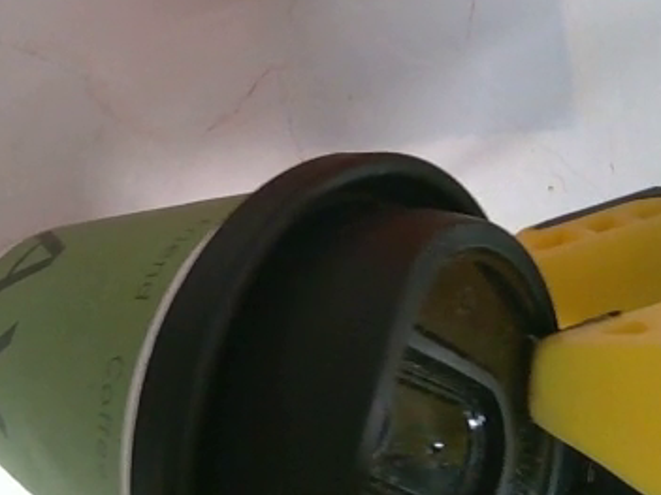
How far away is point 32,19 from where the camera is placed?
18.2 cm

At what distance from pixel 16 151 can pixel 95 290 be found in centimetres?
8.1

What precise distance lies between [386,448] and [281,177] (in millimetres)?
41

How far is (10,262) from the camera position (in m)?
0.16

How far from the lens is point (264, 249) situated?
9.4 cm

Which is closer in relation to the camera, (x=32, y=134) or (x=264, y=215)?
(x=264, y=215)

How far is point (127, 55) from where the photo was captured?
204 millimetres

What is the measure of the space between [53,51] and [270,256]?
0.12 m

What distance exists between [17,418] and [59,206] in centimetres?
7.5

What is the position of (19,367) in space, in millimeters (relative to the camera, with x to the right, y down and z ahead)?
(-57, 22, 129)

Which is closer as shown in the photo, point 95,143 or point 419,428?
point 419,428

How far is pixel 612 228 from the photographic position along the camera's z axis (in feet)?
0.57

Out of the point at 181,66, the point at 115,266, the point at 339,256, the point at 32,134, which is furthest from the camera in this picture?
the point at 181,66

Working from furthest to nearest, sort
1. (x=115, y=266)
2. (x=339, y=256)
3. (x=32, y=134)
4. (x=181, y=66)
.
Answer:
(x=181, y=66), (x=32, y=134), (x=115, y=266), (x=339, y=256)

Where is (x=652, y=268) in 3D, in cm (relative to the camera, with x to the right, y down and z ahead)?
(7.1, 0.5, 17.7)

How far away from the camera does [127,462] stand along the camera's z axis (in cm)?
9.2

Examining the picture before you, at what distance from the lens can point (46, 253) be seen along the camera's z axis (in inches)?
5.87

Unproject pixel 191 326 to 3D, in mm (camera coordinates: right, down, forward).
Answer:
(-17, 10, 90)

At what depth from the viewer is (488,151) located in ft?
1.18

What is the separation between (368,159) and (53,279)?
6.3 centimetres

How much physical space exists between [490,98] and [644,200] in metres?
0.18

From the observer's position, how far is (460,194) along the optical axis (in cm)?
12.8

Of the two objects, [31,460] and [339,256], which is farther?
[31,460]
